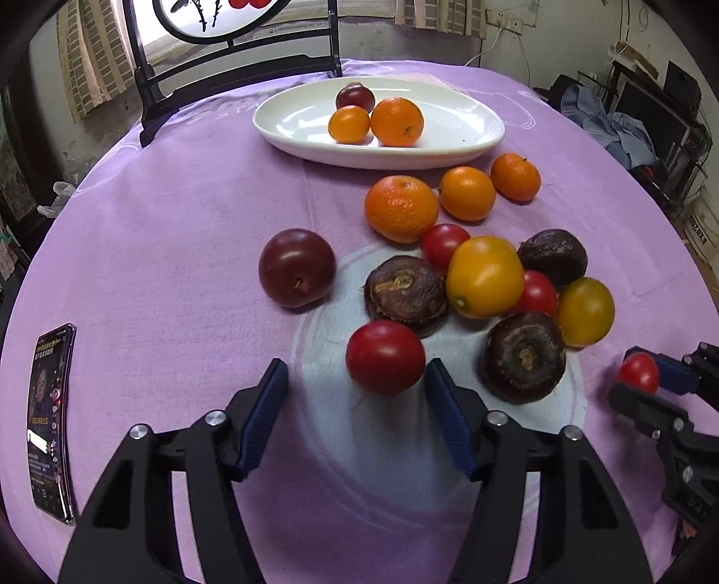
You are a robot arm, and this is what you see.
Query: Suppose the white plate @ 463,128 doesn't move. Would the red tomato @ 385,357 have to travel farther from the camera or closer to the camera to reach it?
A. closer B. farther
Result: B. farther
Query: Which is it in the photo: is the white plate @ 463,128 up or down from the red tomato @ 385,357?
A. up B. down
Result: A. up
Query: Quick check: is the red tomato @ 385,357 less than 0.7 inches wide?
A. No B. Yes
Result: A. No
